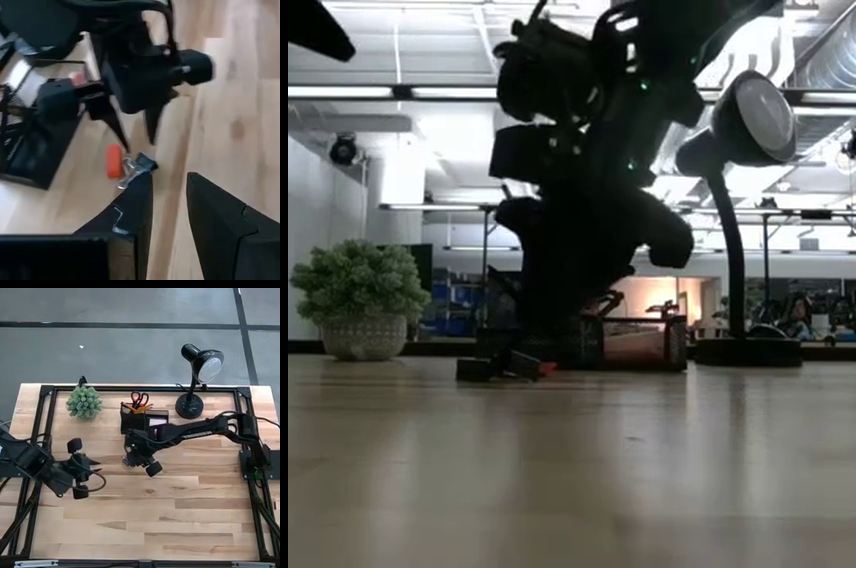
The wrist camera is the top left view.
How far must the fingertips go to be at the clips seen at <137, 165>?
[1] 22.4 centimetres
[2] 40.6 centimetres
1
